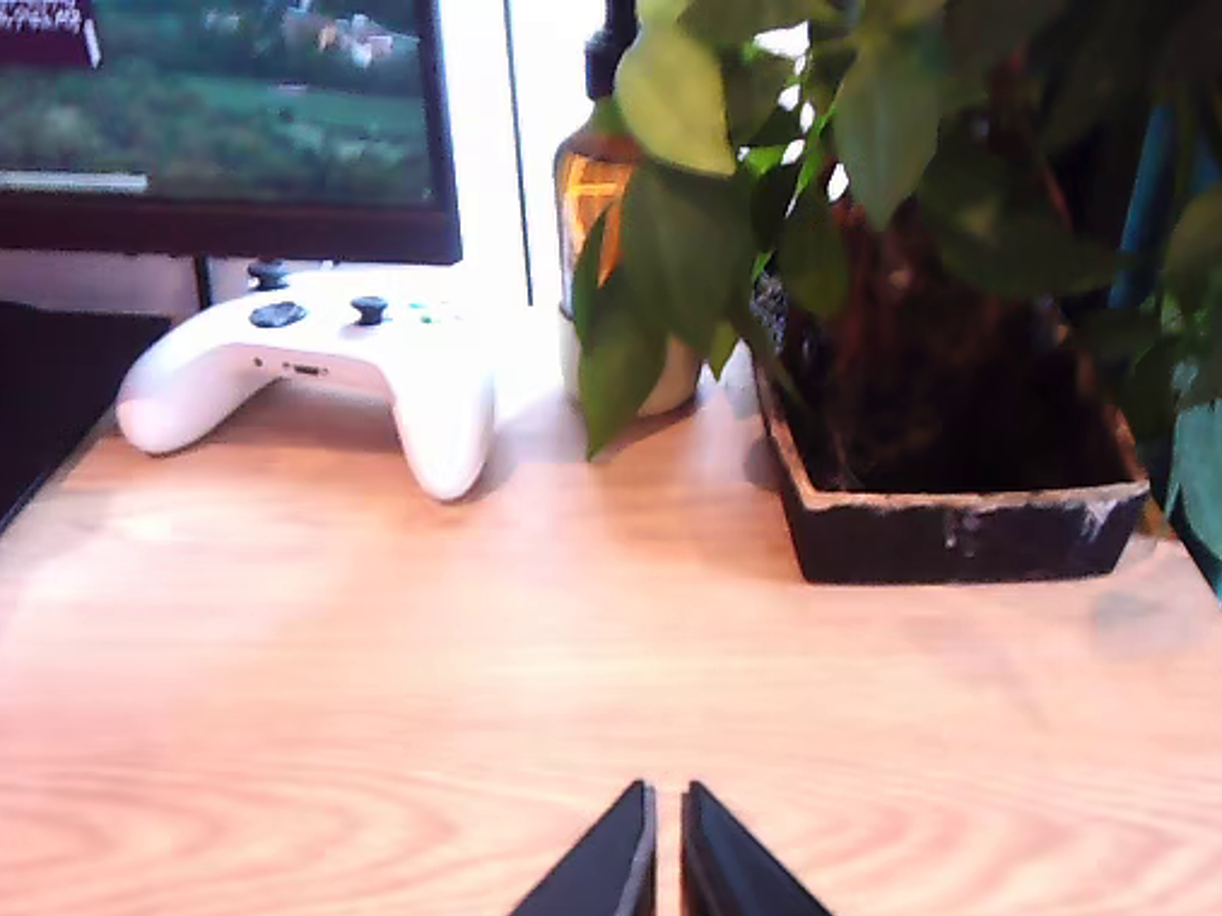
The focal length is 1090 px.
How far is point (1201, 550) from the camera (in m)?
0.43
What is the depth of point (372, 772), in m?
0.33
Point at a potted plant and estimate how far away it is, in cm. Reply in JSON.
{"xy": [888, 198], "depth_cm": 28.3}
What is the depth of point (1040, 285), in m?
0.35
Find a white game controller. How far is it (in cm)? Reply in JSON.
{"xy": [304, 331], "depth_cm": 44.5}
